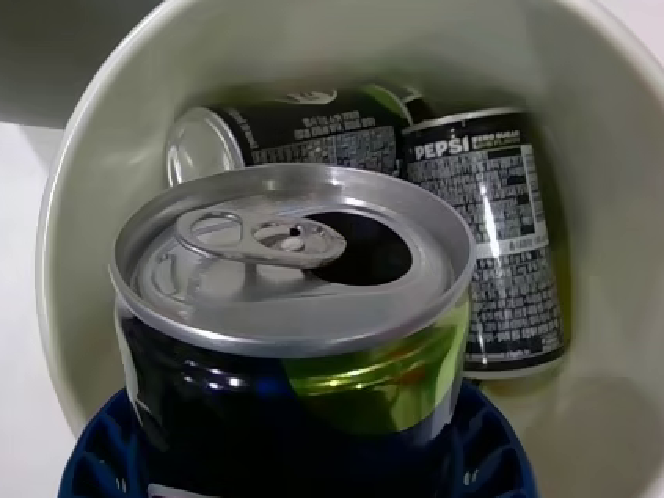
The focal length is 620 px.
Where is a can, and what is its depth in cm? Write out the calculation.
Location: (492, 170)
Endpoints: (462, 113), (507, 376)
Size in the image = √((507 - 462)² + (376 - 113)²) = 267 px
Real size ≈ 10.4 cm
Distance from the camera = focal length · real size / size in the image = 620 · 10.4 / 267 = 24.1 cm
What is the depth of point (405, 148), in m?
0.262
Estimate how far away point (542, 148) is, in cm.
25.3
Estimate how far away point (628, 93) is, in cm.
18.3
